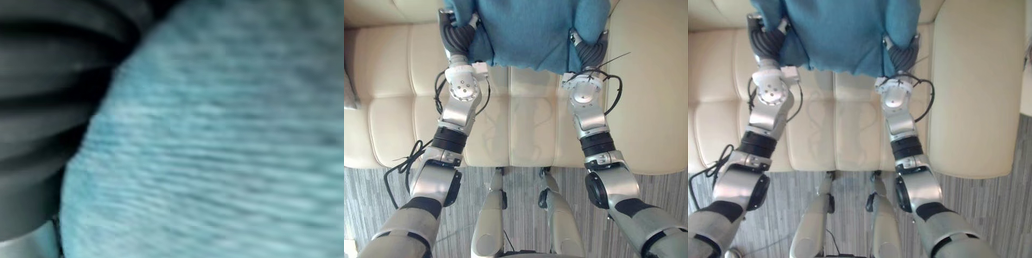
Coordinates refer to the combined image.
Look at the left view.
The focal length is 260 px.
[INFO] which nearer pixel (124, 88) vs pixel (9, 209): pixel (124, 88)
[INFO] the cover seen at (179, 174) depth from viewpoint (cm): 7
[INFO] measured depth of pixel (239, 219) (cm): 6
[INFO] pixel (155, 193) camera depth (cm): 7
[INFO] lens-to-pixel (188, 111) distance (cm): 6
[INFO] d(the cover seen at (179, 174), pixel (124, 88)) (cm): 3
